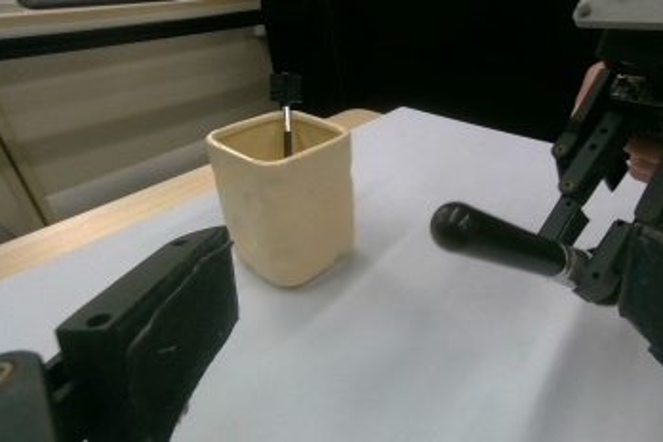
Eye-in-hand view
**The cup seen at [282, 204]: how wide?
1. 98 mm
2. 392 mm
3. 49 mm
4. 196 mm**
1

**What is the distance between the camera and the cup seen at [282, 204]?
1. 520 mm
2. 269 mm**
2

